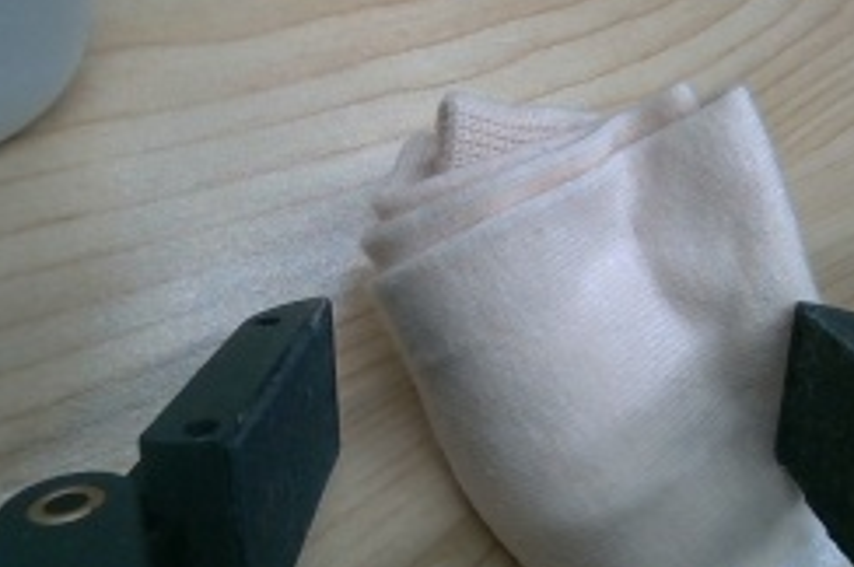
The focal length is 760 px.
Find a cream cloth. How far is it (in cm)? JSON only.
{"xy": [582, 246], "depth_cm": 8.9}
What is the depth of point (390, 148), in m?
0.137
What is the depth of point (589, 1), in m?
0.177
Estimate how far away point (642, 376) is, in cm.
9.0
